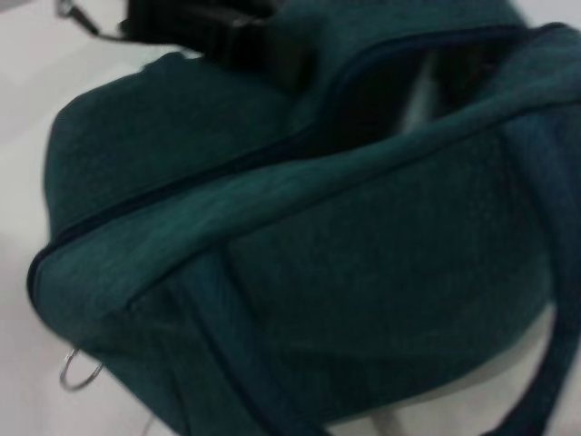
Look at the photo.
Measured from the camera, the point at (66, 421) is 13.2in away.
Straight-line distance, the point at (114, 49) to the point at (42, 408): 14.4in.
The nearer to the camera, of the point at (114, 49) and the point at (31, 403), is the point at (31, 403).
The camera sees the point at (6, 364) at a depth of 14.2in.
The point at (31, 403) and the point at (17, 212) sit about 6.5in from each other.
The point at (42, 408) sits 13.4in from the camera.
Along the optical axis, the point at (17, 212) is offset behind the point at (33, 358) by 3.2in.
